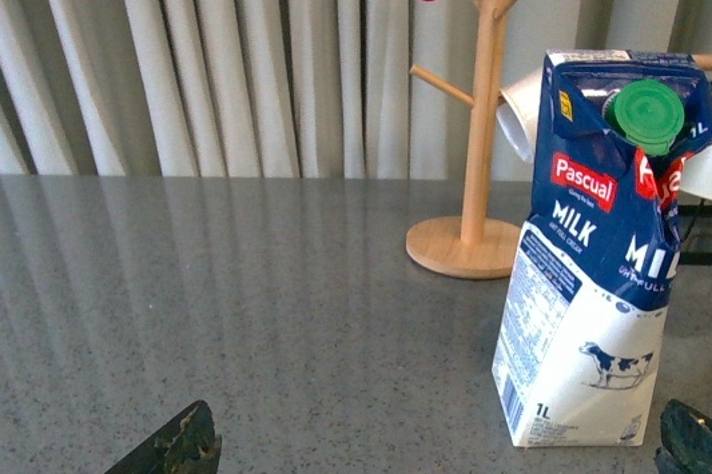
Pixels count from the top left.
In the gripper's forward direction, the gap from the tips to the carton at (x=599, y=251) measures 0.142 m.
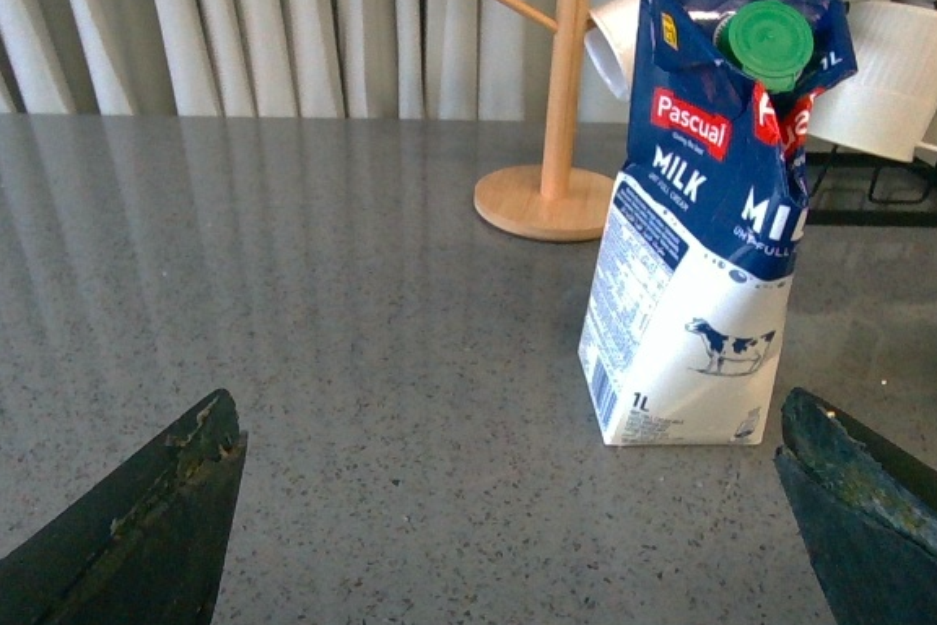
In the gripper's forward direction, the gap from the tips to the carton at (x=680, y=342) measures 0.130 m.
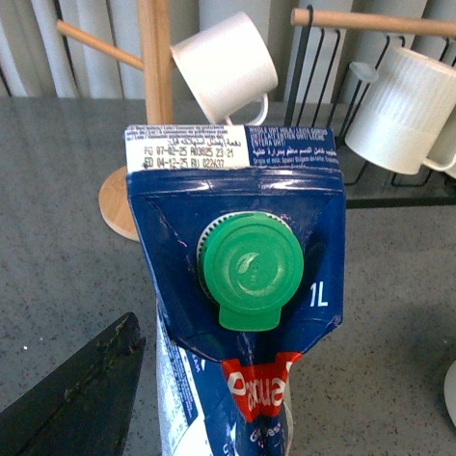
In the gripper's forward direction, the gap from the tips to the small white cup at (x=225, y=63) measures 0.241 m.
